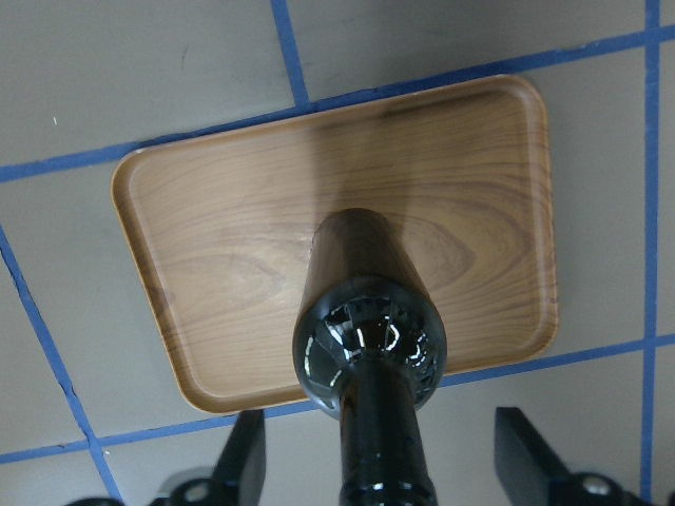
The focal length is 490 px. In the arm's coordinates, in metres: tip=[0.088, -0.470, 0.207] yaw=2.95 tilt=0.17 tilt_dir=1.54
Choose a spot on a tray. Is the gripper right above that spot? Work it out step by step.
Tray: at (222, 211)
Where the gripper would land: (378, 430)
Offset right in the image ≈ -0.095 m
Offset up in the image ≈ 0.033 m
Image right, in the arm's axes = (cos(yaw), sin(yaw)) = (cos(2.95), sin(2.95)) = (-0.982, 0.190)
Image up, in the arm's axes = (-sin(yaw), cos(yaw)) = (-0.190, -0.982)
Move = offset right × image right + offset up × image up = -0.095 × (-0.982, 0.190) + 0.033 × (-0.190, -0.982) = (0.087, -0.050) m
Target = tip + move = (0.088, -0.470) + (0.087, -0.050) = (0.175, -0.520) m
Distance to move = √(0.087² + (-0.050)²) = 0.100 m
Lined up (within 0.02 m)? 0.100 ≥ 0.02, so no
